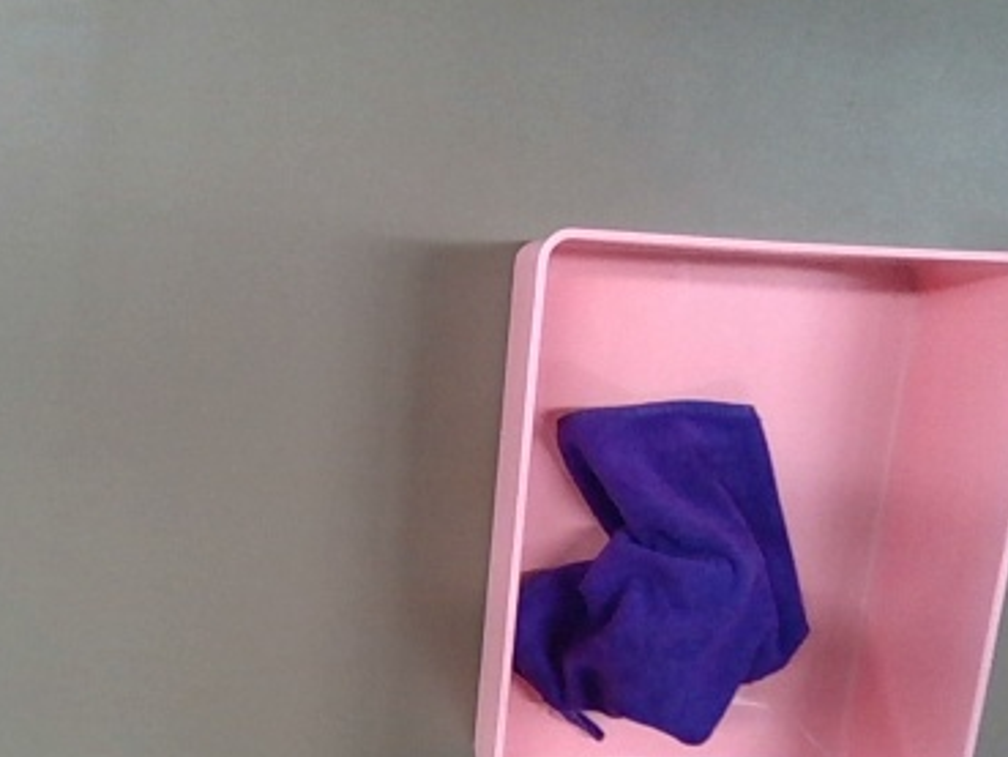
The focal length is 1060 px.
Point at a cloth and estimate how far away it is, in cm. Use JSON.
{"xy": [648, 632], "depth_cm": 55.5}
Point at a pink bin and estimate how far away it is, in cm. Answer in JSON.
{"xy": [891, 367], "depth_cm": 58.0}
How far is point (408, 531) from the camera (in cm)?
59.1
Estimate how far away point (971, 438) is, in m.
0.53
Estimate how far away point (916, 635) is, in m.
0.57
